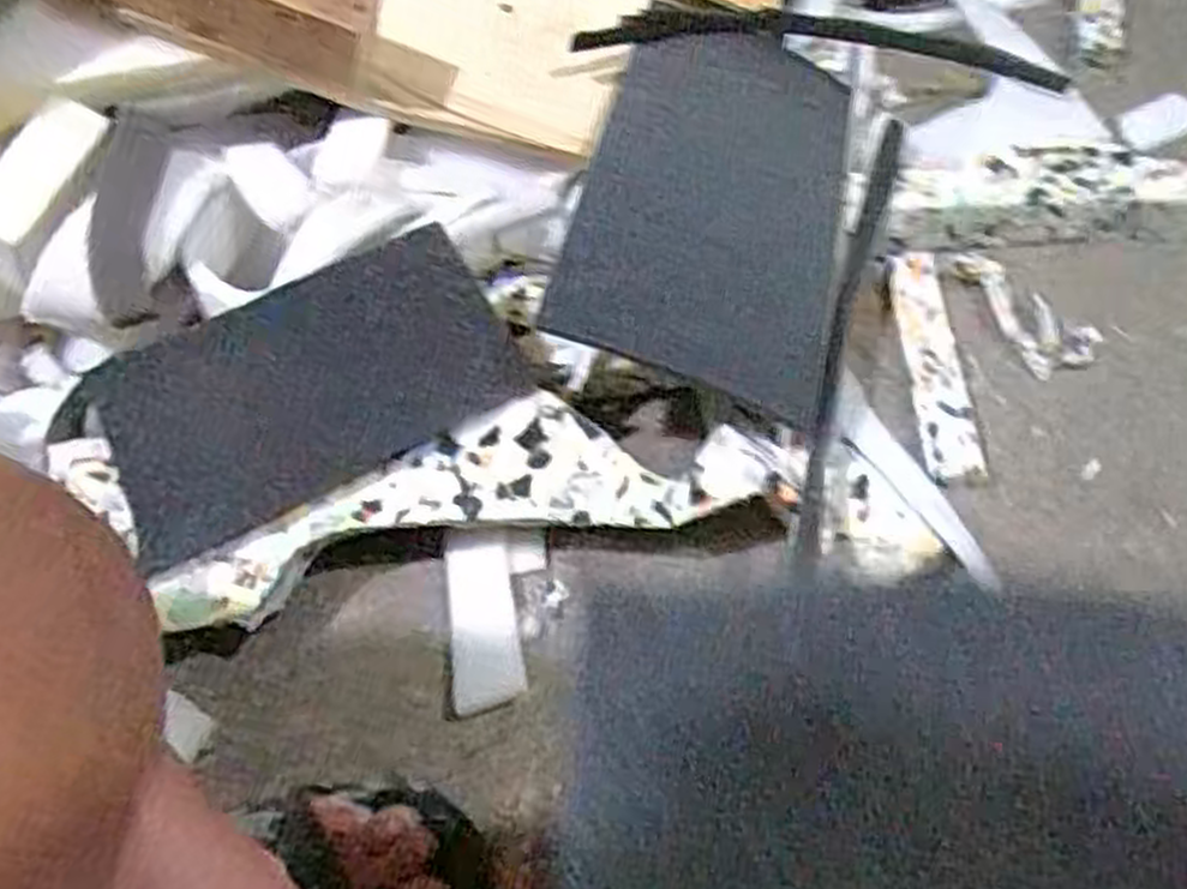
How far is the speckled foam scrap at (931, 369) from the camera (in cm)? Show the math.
Edges: (909, 252), (960, 484)
Physical size ≈ 15.5 cm
Size in pixels = √((960 − 909)² + (484 − 252)²) = 238 px
Focal length ≈ 960 px
Distance from the camera = focal length × physical size ÷ size in pixels = 960 × 15.5 ÷ 238 = 62.5 cm
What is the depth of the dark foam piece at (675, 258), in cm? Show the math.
Edges: (783, 44), (672, 374)
Physical size ≈ 23.8 cm
Size in pixels = √((783 − 672)² + (374 − 44)²) = 348 px
Distance from the camera = focal length × physical size ÷ size in pixels = 960 × 23.8 ÷ 348 = 65.7 cm
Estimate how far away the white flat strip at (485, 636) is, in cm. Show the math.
Edges: (481, 531), (489, 711)
Physical size ≈ 10.4 cm
Size in pixels = √((489 − 481)² + (711 − 531)²) = 180 px
Distance from the camera = focal length × physical size ÷ size in pixels = 960 × 10.4 ÷ 180 = 55.5 cm
